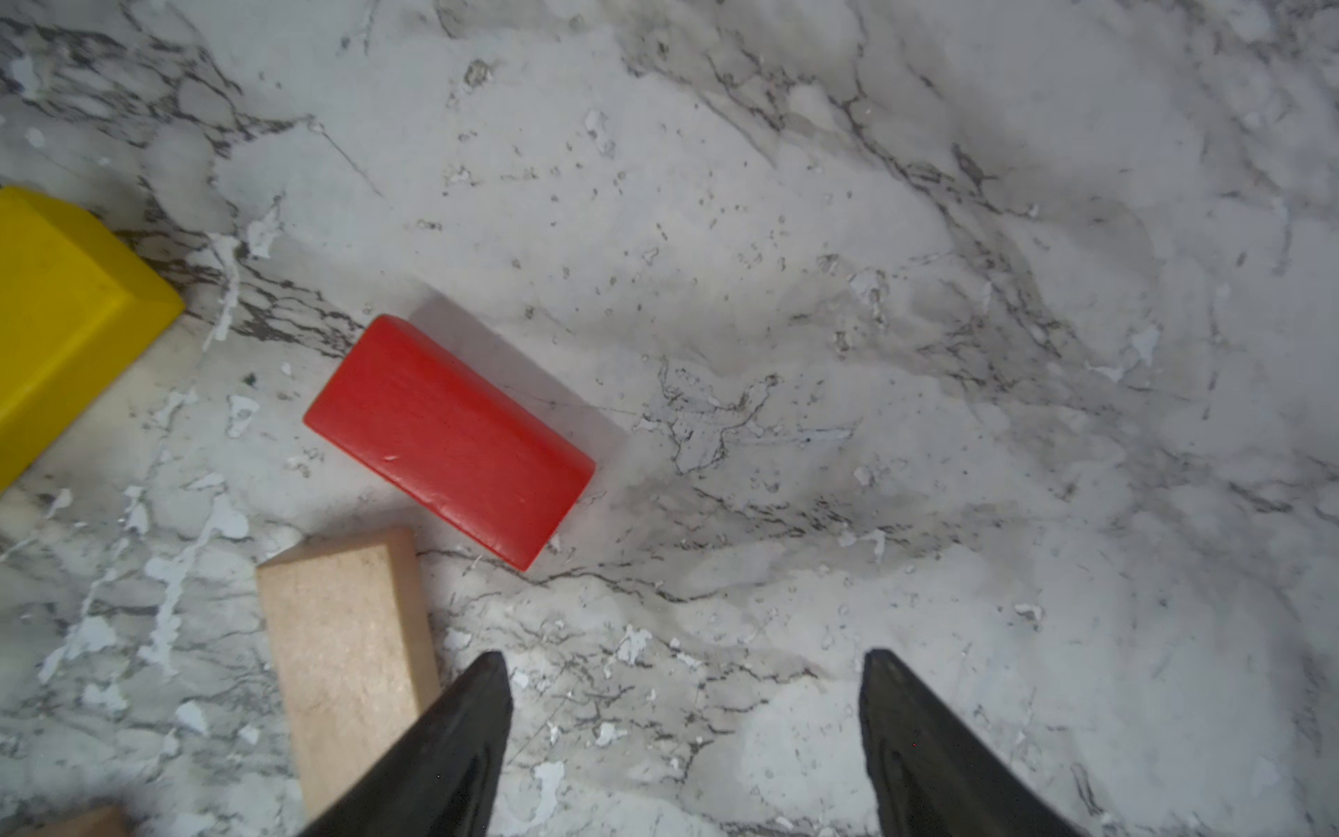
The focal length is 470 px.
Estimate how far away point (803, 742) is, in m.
0.146
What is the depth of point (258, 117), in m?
0.112
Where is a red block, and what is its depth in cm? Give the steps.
Position in the image: (406, 408)
Edges: (342, 363), (562, 518)
Apparent size = √((562 − 342)² + (518 − 363)²) = 269 px
Real size ≈ 5.9 cm
Depth = focal length × real size ÷ apparent size = 470 × 5.9 ÷ 269 = 10.3 cm
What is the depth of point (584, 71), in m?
0.123
